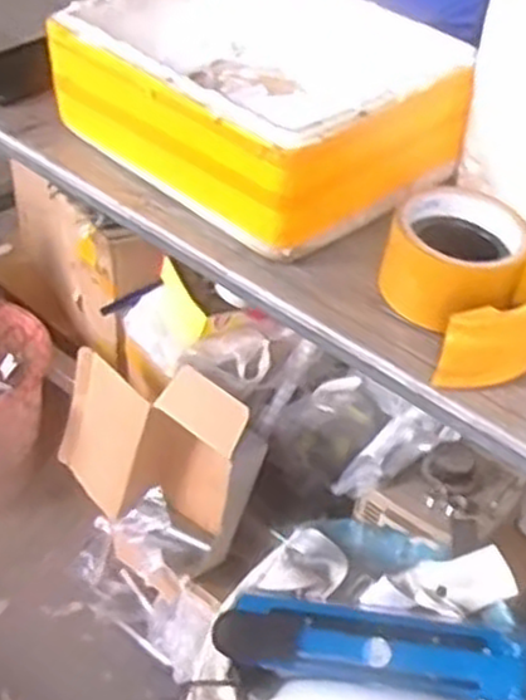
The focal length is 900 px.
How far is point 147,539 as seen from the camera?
126.4 centimetres

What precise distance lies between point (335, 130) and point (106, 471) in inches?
34.43

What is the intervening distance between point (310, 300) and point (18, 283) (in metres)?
1.189

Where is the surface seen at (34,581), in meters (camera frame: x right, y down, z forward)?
(-0.342, 0.347, 1.359)

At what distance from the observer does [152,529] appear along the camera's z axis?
50.05 inches

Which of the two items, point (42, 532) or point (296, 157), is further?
point (42, 532)

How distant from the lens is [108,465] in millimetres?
1356

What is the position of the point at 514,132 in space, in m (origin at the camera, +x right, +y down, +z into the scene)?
(0.192, -0.166, 0.688)

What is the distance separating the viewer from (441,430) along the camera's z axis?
123.4 cm

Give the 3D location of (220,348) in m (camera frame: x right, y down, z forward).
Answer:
(-0.059, -0.001, 1.276)

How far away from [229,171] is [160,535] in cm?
74.8

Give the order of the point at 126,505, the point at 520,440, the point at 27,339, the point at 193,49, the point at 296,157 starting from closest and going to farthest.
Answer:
1. the point at 520,440
2. the point at 296,157
3. the point at 193,49
4. the point at 126,505
5. the point at 27,339

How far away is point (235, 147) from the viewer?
61.7 cm

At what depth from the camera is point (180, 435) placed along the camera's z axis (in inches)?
49.45

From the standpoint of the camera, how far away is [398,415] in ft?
4.098

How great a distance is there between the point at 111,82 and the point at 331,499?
2.428 feet

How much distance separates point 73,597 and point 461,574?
0.666m

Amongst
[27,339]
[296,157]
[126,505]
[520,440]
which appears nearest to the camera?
[520,440]

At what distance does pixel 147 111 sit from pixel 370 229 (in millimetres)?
188

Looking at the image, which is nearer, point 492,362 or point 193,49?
point 492,362

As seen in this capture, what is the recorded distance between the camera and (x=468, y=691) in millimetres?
792

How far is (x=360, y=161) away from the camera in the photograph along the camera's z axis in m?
0.651
